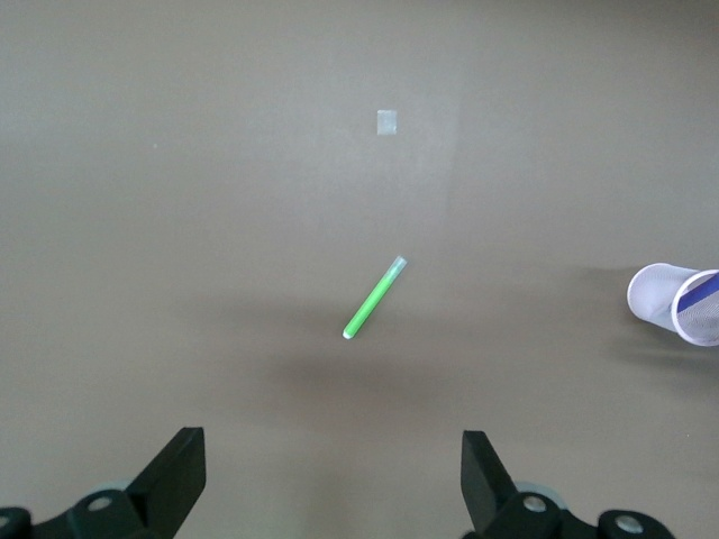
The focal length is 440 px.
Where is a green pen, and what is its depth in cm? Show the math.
Position in the image: (373, 299)
Endpoints: (345, 338), (403, 258)
Apparent size = sqrt((403 - 345)**2 + (338 - 258)**2) = 99 px
Real size ~ 13.5 cm
Depth = focal length * real size / apparent size = 440 * 13.5 / 99 = 60.0 cm
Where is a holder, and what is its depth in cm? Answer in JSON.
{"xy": [662, 301], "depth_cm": 52.8}
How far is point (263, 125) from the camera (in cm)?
56.6
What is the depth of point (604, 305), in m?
0.597
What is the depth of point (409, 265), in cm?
59.0
